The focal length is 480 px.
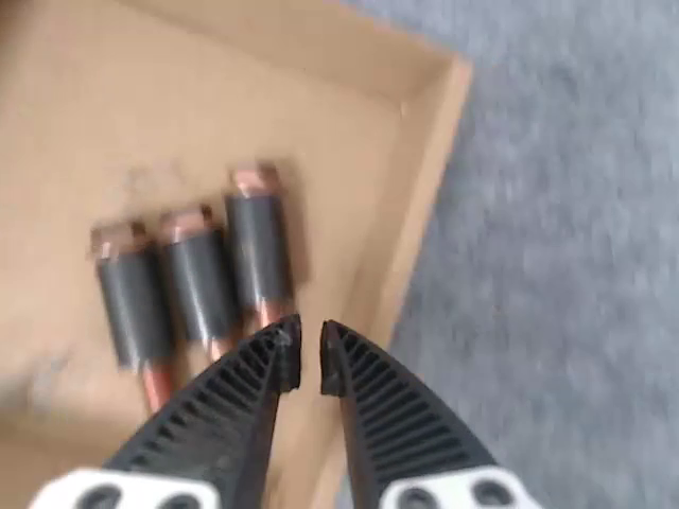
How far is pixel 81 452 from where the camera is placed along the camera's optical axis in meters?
0.175

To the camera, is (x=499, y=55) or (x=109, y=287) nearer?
(x=109, y=287)

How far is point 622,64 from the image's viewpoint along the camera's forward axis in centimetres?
24.3

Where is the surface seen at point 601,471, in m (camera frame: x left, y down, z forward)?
(-0.123, 0.106, 0.234)

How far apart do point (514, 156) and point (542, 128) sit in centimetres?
2.1

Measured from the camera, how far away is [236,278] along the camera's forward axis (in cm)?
18.1

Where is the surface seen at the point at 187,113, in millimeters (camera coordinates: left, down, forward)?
(66, -58, 195)

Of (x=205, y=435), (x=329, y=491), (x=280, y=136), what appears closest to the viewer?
(x=205, y=435)

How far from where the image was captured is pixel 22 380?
180mm

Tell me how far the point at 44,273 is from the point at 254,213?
8.5cm

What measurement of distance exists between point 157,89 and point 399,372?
0.154 m

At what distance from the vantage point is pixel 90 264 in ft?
0.610

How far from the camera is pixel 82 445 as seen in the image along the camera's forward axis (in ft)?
0.583

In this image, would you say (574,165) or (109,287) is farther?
(574,165)

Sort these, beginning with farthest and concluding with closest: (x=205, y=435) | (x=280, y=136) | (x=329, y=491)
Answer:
(x=280, y=136), (x=329, y=491), (x=205, y=435)

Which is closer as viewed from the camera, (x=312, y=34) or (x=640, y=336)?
(x=312, y=34)

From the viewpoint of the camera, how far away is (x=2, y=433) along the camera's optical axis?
170mm

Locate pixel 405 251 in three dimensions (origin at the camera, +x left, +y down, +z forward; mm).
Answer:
(-20, -1, 166)

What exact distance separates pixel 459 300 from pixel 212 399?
0.461 ft

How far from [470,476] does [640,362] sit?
20.5 cm

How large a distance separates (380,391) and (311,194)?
11.5 centimetres

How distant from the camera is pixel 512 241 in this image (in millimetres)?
223

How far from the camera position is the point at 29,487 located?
0.153 m
